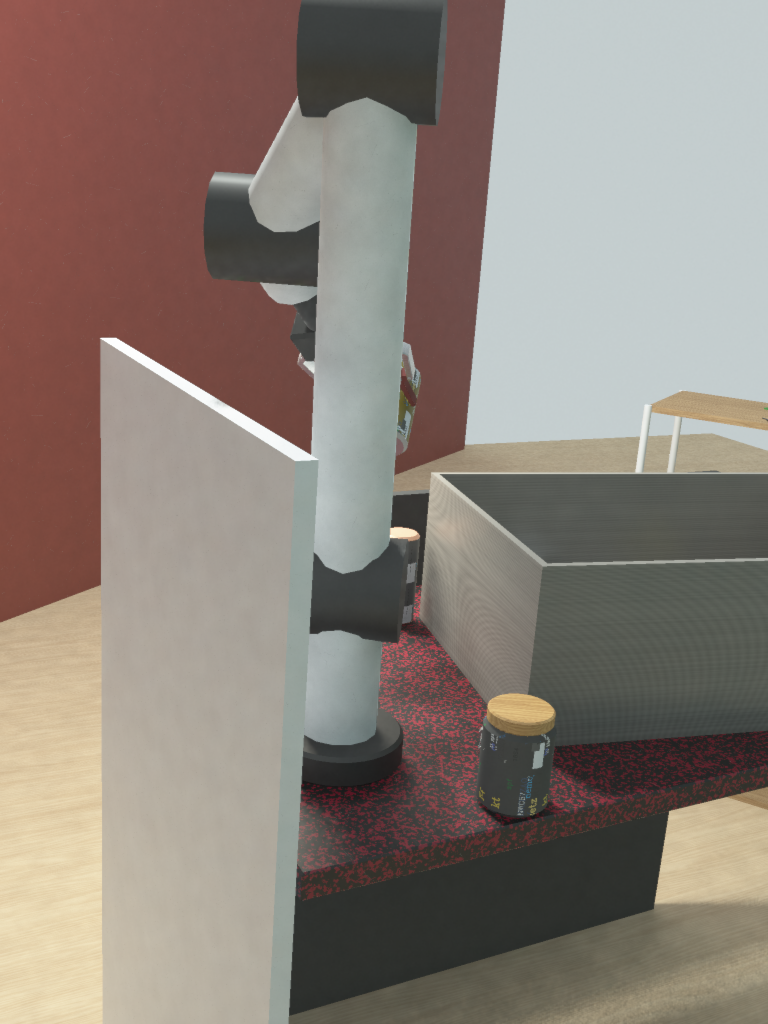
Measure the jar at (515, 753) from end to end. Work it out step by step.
True size ~ 12.3 cm
Opposite edges: (508, 816), (523, 694)
Apparent size = sqrt((523 - 508)**2 + (816 - 694)**2) = 123 px
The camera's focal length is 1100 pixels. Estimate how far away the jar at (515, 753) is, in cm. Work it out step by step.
Depth = focal length * true size / apparent size = 1100 * 12.3 / 123 = 110.0 cm
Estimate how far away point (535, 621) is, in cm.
121.7
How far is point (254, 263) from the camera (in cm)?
111.8
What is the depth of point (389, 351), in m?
1.035
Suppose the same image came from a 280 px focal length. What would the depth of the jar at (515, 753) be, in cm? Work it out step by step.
Depth = focal length * true size / apparent size = 280 * 12.3 / 123 = 28.0 cm
